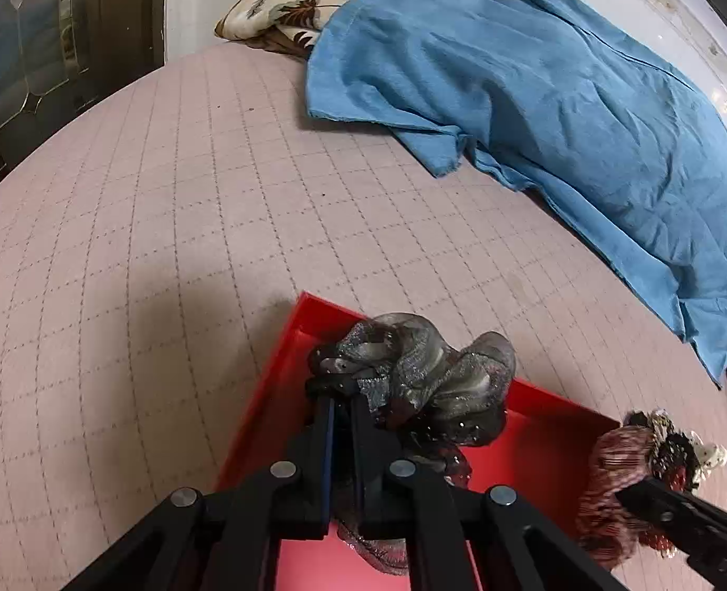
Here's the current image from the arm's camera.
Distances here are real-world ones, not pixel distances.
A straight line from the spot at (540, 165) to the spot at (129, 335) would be 0.454 m long.
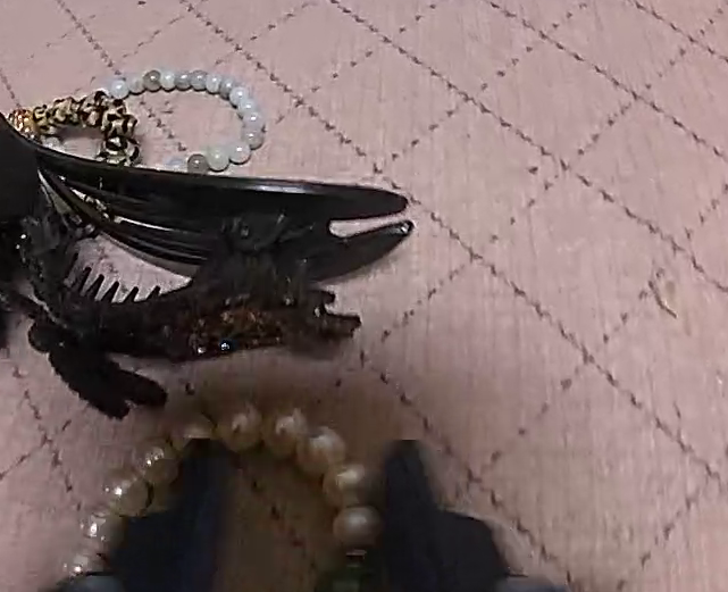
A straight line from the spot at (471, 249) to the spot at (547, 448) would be 0.048 m long.
